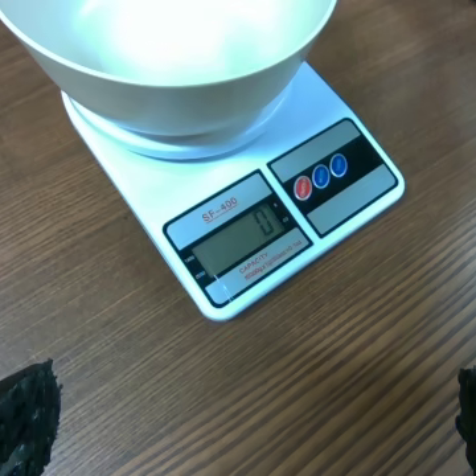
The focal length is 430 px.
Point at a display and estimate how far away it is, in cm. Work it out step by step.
Location: (230, 245)
Opposite edges: (201, 263), (275, 215)
Span in pixels = √((275 − 201)² + (263 − 215)²) = 88 px
Real span ≈ 5.1 cm
Distance from the camera = focal length × real span / span in pixels = 430 × 5.1 / 88 = 24.9 cm
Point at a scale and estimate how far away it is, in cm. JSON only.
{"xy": [245, 212], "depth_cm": 24.6}
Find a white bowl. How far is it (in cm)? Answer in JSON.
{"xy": [177, 66], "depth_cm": 25.8}
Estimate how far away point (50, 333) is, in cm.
23.0
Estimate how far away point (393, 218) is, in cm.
28.2
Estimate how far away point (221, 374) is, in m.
0.233
